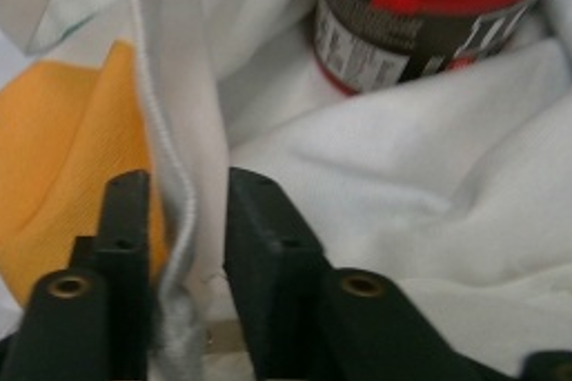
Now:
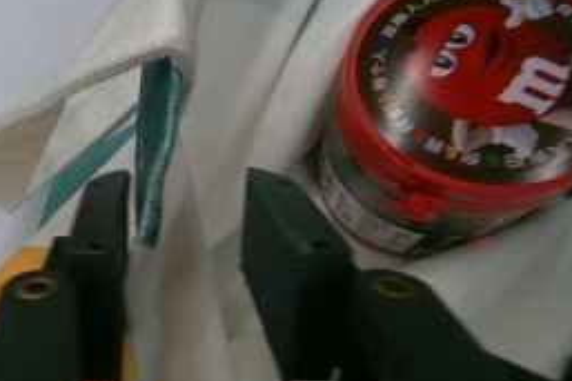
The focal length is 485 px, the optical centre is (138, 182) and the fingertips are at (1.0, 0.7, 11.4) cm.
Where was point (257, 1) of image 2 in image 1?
out of view
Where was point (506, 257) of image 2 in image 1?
[481, 81]
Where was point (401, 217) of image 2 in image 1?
[388, 29]
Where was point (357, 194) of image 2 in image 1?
[348, 20]
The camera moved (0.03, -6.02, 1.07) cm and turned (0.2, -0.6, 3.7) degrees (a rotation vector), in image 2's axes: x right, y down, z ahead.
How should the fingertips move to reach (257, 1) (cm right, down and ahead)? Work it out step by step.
Match in image 1: out of view, so can't triangulate
Depth by eye ~ 16.4 cm
Right of the camera = (x - centre x) * depth / focal length = (257 - 138) * 16.4 / 485 = 4.0 cm
Down from the camera = (y - centre y) * depth / focal length = (1 - 182) * 16.4 / 485 = -6.1 cm
From the fingertips = (right, down, depth) - fingertips = (4.0, -6.1, 16.4) - (1.0, 0.7, 11.4) = (3.0, -6.8, 5.0) cm
Would the fingertips close on that exact spot? no
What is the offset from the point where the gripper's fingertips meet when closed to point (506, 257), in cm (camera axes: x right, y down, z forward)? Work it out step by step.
Match in image 1: (481, 81)
Lens distortion: small
Without the rotation = (481, 81) rotated by (-0.2, 0.6, -3.7) degrees = (481, 60)
Disparity in y = 60 - 257 = -197 px
Pixels from centre = 60 - 182 = -122 px
Depth = (focal length * move down - pixels from centre * move ahead) / disparity = (485 * (-6.02) - (-122) * 1.07) / (-197) = (-2919.7 - (-130.54)) / (-197) = -2789.16 / (-197) = 14.2 cm
Right of the camera = (x - centre x) * depth / focal length = (506 - 138) * 14.2 / 485 = 10.8 cm
Down from the camera = (y - centre y) * depth / focal length = (257 - 182) * 14.2 / 485 = 2.2 cm
From the fingertips = (right, down, depth) - fingertips = (10.8, 2.2, 14.2) - (1.0, 0.7, 11.4) = (9.8, 1.5, 2.8) cm
Would the fingertips close on that exact spot? no
